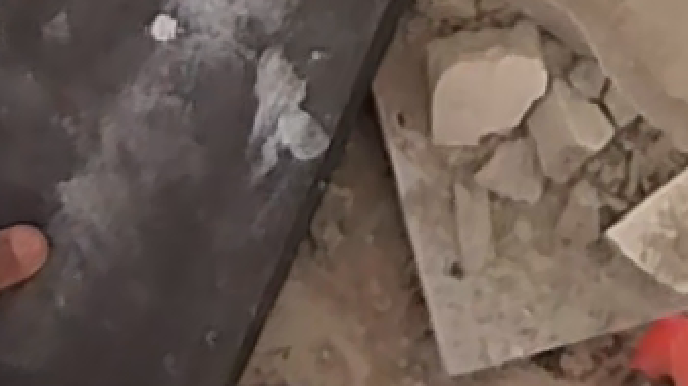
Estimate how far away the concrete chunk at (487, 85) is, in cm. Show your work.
Edge pixels: (475, 30), (475, 147)
Actual size ≈ 5.5 cm
Size in the image = 147 - 30 = 117 px
Focal length ≈ 1150 px
Distance from the camera = focal length · actual size / size in the image = 1150 · 5.5 / 117 = 54.1 cm
